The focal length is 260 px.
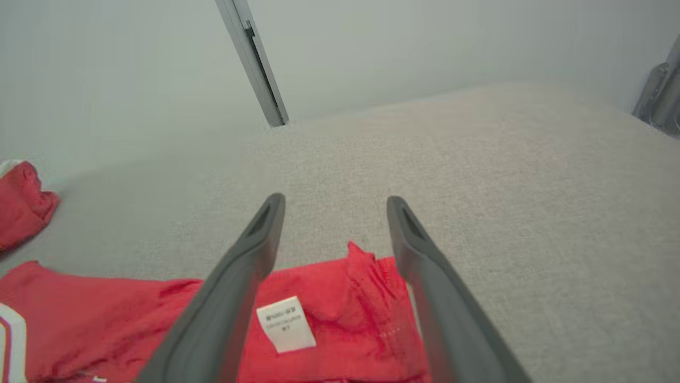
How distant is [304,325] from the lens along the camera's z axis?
0.478 feet

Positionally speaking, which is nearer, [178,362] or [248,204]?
[178,362]

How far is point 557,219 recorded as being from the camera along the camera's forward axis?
0.198 m

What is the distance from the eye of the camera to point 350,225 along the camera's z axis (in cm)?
23.3

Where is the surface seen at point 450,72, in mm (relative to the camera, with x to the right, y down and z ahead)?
(283, -292, 644)

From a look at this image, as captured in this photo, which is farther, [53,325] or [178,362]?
[53,325]

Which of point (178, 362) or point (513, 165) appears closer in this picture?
point (178, 362)

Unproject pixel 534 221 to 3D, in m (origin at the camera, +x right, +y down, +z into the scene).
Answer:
(0.156, 0.026, 0.201)

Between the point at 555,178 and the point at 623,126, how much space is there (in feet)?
0.457

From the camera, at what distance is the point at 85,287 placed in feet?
0.730

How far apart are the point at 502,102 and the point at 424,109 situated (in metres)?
0.103

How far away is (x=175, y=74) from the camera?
2.170ft

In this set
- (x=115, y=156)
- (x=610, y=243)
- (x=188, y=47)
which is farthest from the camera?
(x=115, y=156)

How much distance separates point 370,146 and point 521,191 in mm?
167

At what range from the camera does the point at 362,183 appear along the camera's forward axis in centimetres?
27.1

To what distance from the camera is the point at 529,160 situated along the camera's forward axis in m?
0.251

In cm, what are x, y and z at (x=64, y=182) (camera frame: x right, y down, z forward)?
(-53.5, -1.2, 48.7)

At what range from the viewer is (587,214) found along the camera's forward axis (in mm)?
196

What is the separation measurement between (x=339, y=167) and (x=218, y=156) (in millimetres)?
209

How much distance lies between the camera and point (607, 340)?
0.138 metres

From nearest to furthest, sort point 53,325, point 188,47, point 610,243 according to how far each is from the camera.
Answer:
point 610,243
point 53,325
point 188,47

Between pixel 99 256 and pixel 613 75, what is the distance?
1.098 metres

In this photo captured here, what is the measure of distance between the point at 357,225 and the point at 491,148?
173 mm
